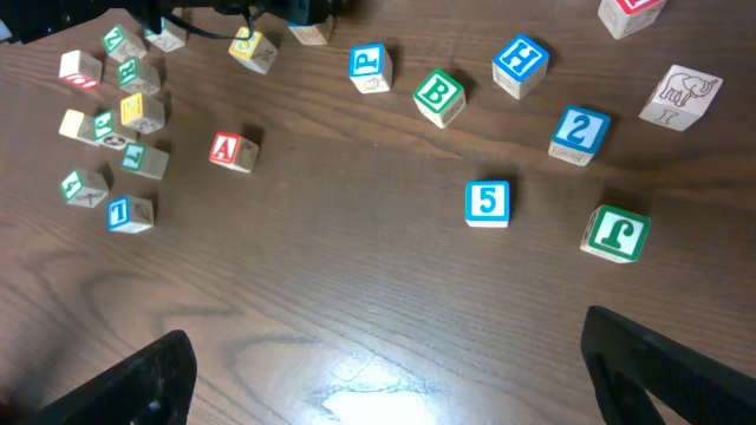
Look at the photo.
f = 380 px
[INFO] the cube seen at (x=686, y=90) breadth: 32 millimetres
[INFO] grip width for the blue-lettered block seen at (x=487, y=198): 30 millimetres
